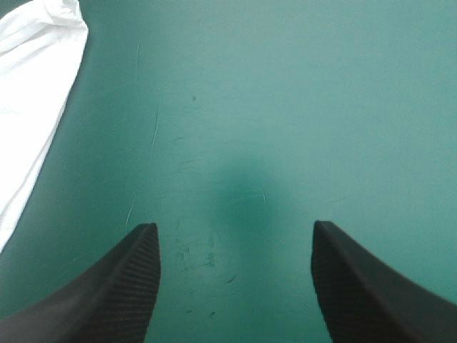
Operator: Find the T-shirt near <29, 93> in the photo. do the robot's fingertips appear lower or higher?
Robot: lower
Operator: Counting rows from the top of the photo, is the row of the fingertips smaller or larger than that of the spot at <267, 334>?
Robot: smaller
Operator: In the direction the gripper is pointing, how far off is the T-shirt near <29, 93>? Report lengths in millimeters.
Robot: 202
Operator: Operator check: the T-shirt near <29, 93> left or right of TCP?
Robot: left
